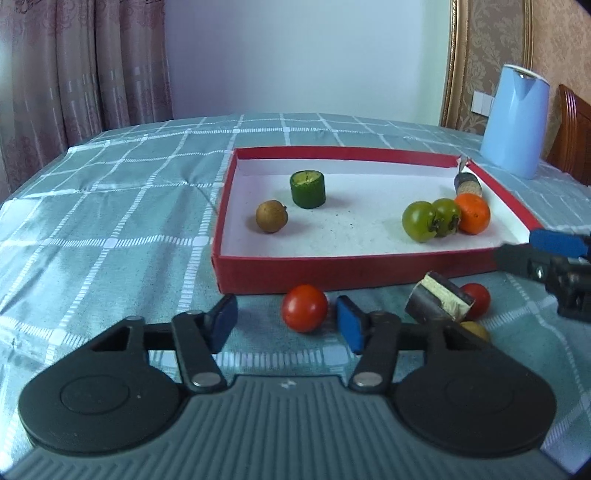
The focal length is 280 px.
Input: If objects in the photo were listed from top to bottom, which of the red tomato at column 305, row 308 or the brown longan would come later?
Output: the red tomato
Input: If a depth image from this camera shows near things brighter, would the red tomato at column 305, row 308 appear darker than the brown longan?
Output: no
